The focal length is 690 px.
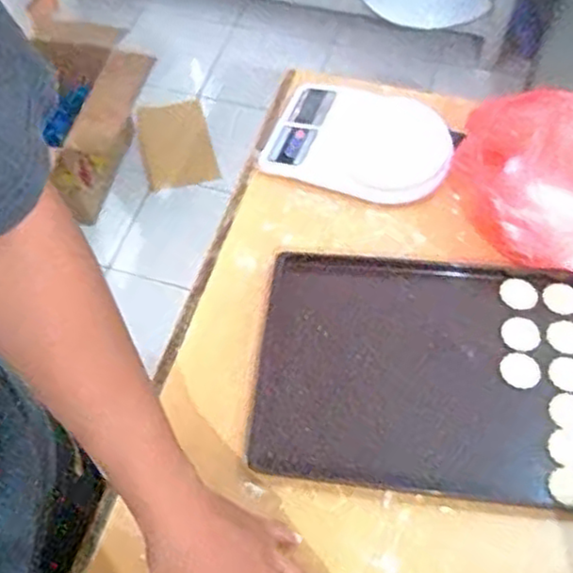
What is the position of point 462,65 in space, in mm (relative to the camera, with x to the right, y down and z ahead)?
(471, -590, 1967)

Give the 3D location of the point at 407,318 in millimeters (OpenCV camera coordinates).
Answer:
(121, 33, 699)

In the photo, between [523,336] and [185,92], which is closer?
[523,336]

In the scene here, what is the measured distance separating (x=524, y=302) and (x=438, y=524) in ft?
0.802

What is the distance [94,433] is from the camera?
447 mm

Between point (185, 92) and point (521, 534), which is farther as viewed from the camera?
point (185, 92)

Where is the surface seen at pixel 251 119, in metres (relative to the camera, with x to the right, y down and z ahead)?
(-0.099, -0.451, 1.929)

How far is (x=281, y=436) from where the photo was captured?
2.083 ft

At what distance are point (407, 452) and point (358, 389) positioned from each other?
7.8 cm

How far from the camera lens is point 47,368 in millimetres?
432

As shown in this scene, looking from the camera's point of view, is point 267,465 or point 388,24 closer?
point 267,465

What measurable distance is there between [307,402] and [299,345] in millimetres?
63

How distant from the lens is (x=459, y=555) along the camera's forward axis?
0.574 meters

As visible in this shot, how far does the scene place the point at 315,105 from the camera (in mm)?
822

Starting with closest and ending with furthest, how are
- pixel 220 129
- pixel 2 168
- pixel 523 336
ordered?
1. pixel 2 168
2. pixel 523 336
3. pixel 220 129

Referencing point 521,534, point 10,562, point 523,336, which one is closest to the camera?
point 10,562

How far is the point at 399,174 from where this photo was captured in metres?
0.779

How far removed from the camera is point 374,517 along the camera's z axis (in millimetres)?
591

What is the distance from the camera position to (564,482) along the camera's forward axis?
1.993 feet

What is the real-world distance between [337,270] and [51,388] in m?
0.365

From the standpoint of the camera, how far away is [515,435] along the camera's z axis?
2.069 ft

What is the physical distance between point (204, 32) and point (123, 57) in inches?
19.01

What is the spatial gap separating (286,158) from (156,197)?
1.000 meters
